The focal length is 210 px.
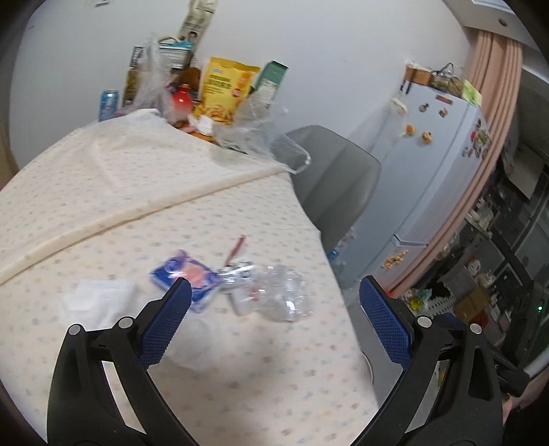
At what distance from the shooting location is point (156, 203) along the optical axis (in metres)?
0.289

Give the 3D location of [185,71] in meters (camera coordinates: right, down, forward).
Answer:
(-0.384, -0.641, 0.688)

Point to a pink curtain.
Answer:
[493,93]

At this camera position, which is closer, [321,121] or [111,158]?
[111,158]

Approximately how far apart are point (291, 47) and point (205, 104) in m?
0.528

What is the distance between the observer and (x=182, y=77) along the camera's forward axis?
69.3 cm

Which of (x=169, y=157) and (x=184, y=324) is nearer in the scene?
(x=184, y=324)

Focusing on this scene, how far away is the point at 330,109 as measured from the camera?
101.1 cm

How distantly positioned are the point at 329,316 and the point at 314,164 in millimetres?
681

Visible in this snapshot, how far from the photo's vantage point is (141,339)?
0.186 ft

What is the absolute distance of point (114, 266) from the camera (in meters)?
0.195

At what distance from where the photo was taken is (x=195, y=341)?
17.6 centimetres

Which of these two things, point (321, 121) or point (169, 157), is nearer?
point (169, 157)

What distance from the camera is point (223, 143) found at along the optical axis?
45.4 centimetres

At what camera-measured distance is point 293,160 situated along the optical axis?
0.580 m

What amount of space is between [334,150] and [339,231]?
1.137 feet

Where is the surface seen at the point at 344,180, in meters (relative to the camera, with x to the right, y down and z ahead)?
(0.260, -0.145, 0.746)

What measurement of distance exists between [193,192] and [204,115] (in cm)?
50.3
